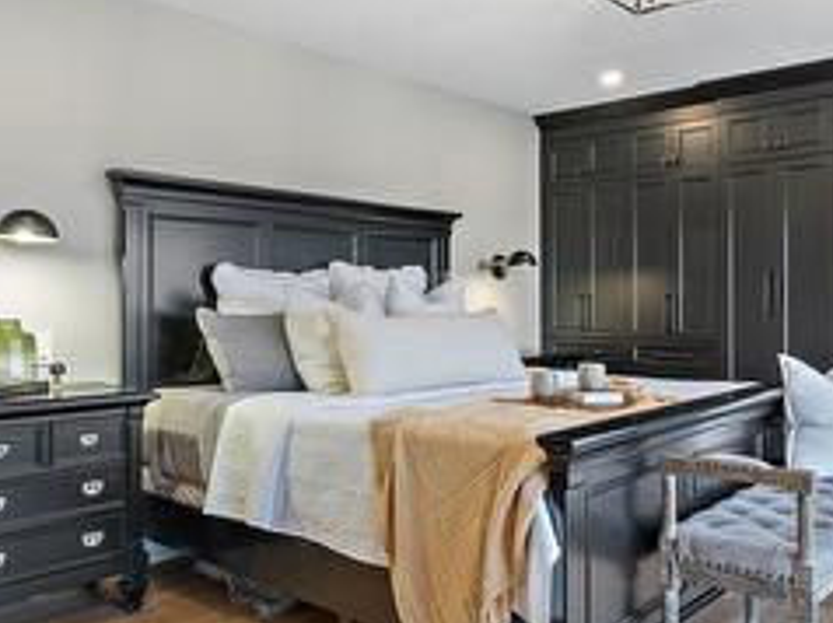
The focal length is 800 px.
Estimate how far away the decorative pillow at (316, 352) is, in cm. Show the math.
Edges: (312, 300), (318, 393)
Real size ~ 37.0 cm
Size in pixels = sqrt((318 - 312)**2 + (393 - 300)**2) = 93 px
Distance from the camera = focal length * real size / size in pixels = 800 * 37.0 / 93 = 318.3 cm
